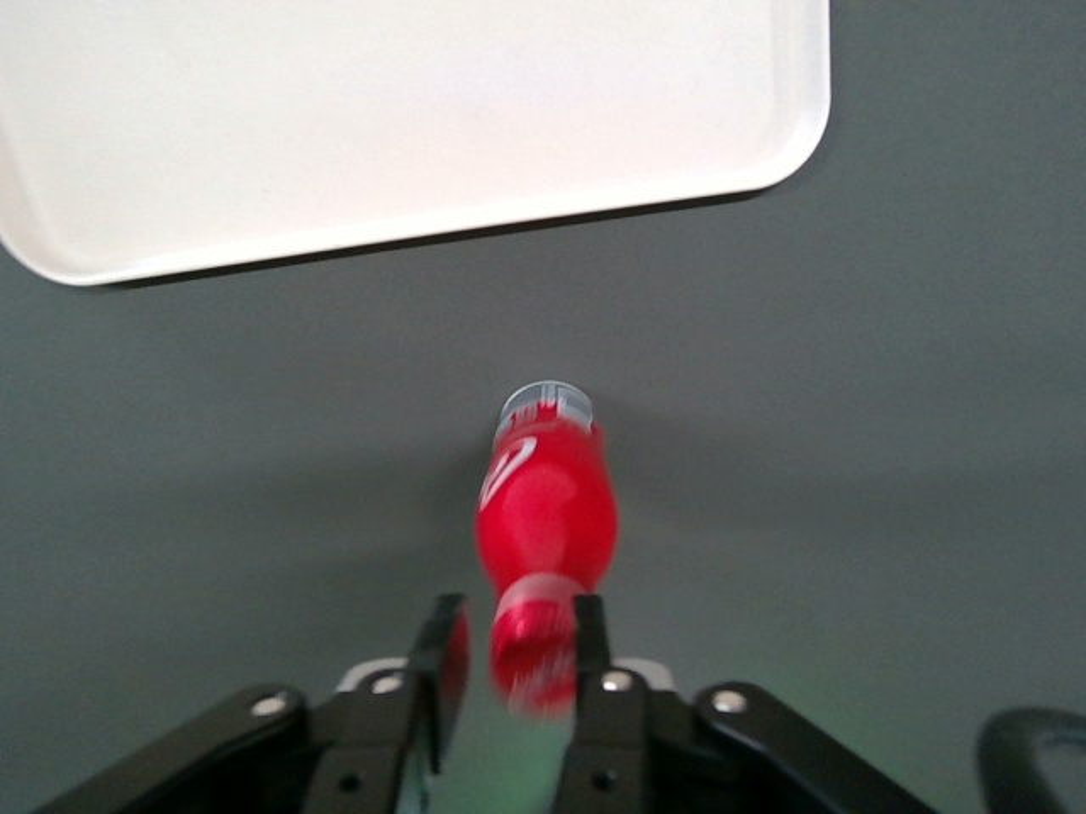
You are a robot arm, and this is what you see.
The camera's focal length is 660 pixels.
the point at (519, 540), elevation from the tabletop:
13.8 cm
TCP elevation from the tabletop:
18.8 cm
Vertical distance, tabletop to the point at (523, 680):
18.5 cm
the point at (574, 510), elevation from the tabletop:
12.3 cm
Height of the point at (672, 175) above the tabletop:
0.0 cm
